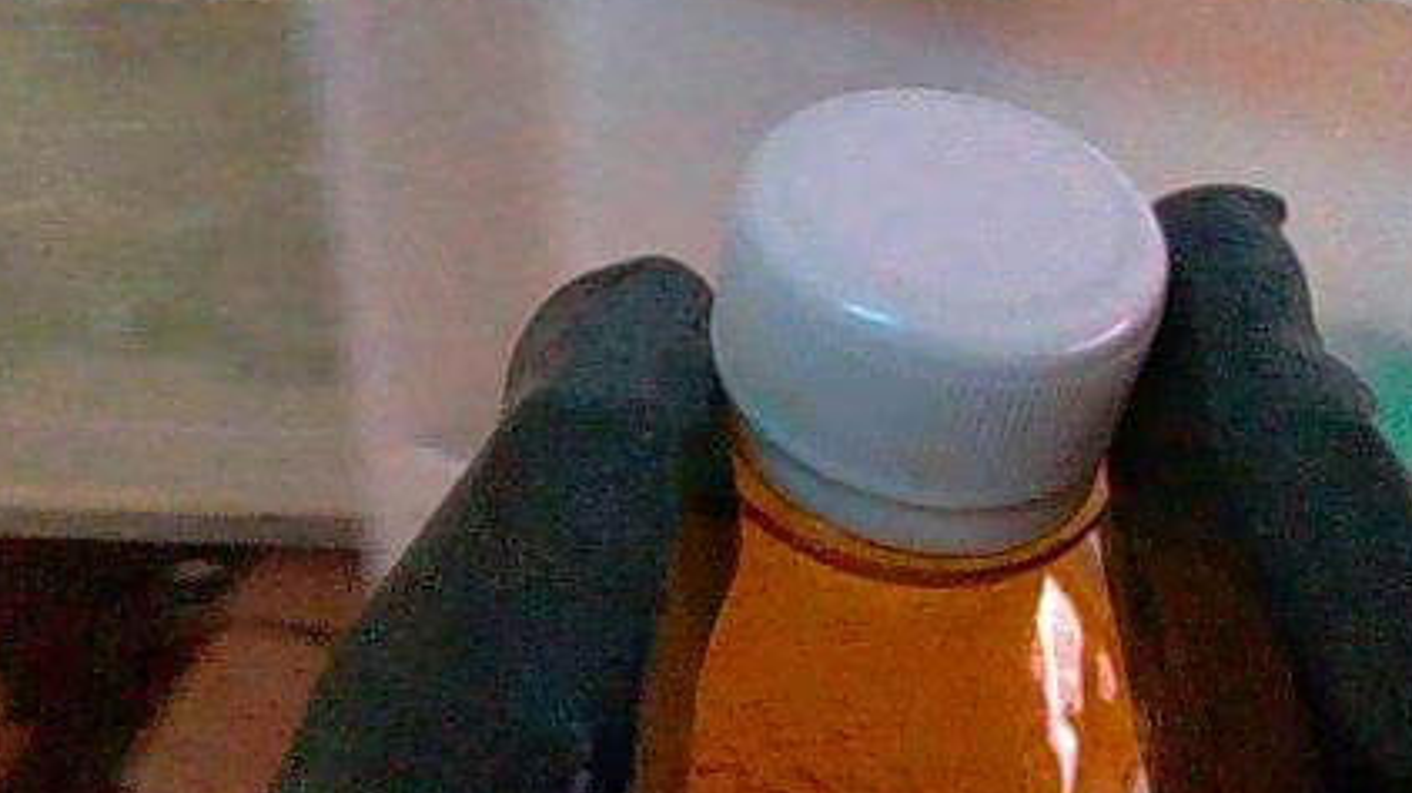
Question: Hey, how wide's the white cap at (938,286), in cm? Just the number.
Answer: 2.5

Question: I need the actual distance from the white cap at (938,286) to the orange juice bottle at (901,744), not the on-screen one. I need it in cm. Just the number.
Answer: 3.8

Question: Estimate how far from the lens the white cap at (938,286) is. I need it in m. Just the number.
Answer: 0.078

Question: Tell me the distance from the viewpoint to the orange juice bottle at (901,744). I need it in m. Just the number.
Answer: 0.096

